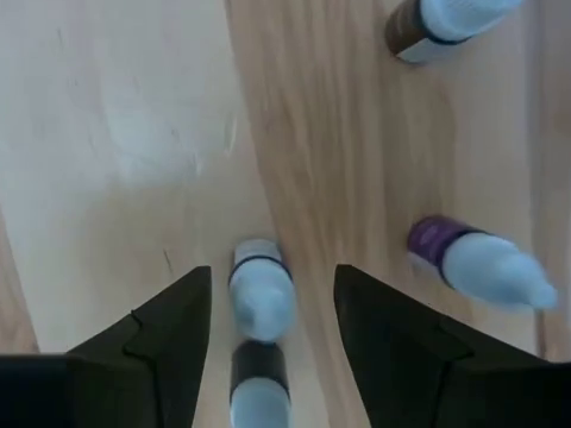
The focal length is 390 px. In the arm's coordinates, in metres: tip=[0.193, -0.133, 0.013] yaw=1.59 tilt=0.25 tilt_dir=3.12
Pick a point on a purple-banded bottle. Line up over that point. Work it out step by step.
Purple-banded bottle: pixel (476, 260)
Spot straight below the gripper: (276, 285)
Gap right in the image ≈ 0.050 m
Gap up in the image ≈ 0.009 m
Image right, in the arm's axes = (cos(yaw), sin(yaw)) = (cos(1.59), sin(1.59)) = (-0.019, 1.000)
Image up, in the arm's axes = (-sin(yaw), cos(yaw)) = (-1.000, -0.019)
Move = gap right × image right + gap up × image up = 0.050 × (-0.019, 1.000) + 0.009 × (-1.000, -0.019) = (-0.010, 0.050) m
New position = tip + move = (0.193, -0.133) + (-0.010, 0.050) = (0.183, -0.083) m
Distance to move = √((-0.010)² + 0.050²) = 0.051 m
Lined up already (within 0.02 m)? 0.051 ≥ 0.02, so no
